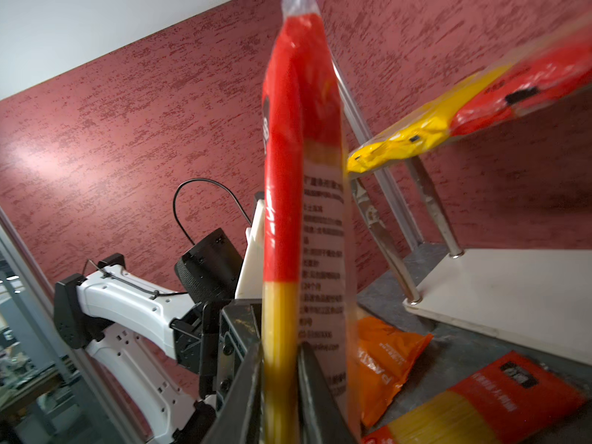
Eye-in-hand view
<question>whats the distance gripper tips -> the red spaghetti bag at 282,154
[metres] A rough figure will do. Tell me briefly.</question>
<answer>From the end effector fingertips to the red spaghetti bag at 282,154 it is 0.07 m.</answer>
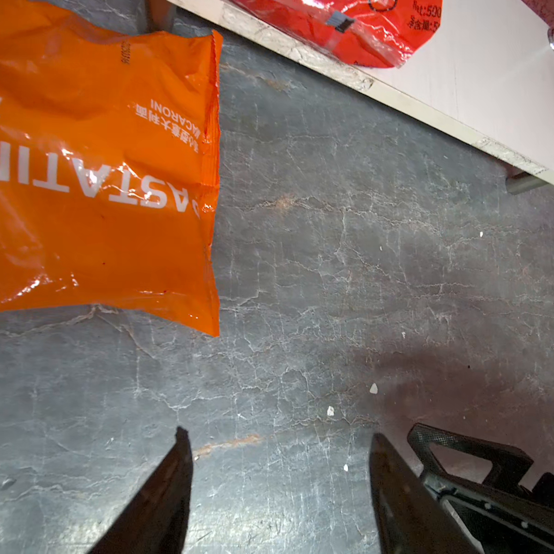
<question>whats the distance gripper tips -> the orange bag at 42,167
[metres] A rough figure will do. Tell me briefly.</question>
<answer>From the end effector fingertips to the orange bag at 42,167 it is 0.15 m.</answer>
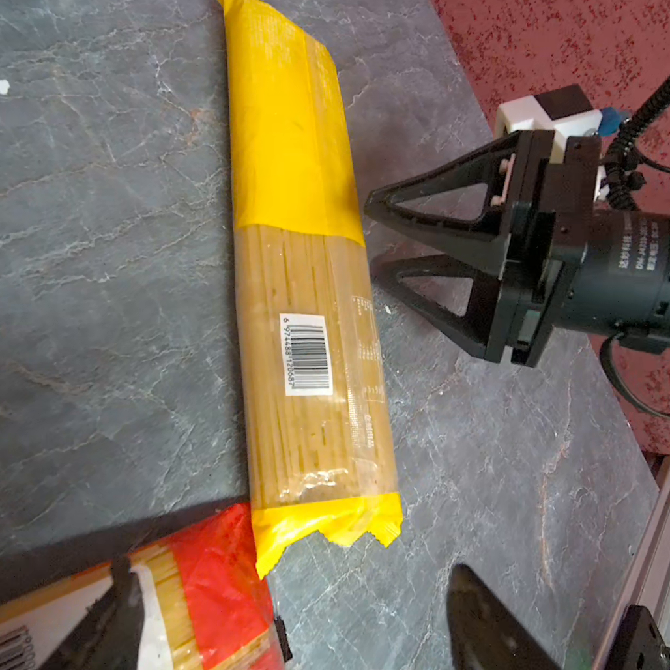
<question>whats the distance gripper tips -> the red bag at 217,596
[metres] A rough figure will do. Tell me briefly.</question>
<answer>From the end effector fingertips to the red bag at 217,596 it is 0.08 m.</answer>
